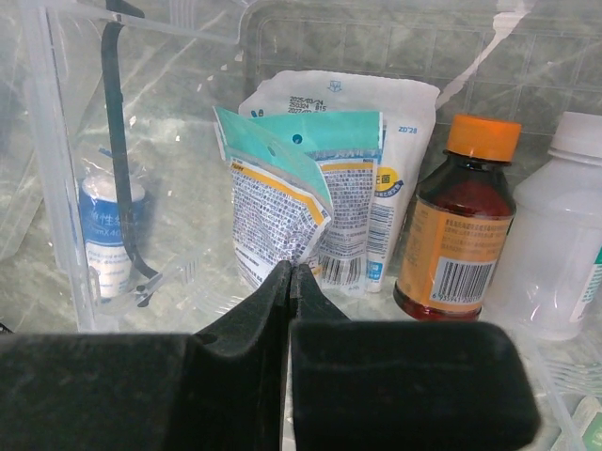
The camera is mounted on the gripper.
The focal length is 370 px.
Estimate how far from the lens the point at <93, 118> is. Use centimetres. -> About 23.7 centimetres.
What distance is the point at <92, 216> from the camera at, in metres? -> It's 0.224 metres away.
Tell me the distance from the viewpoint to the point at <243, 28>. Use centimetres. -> The depth is 19.7 centimetres.
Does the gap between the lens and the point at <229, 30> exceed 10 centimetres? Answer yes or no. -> Yes.
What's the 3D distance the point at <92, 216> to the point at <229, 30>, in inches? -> Looks like 5.4 inches.
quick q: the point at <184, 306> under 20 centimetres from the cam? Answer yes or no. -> No.
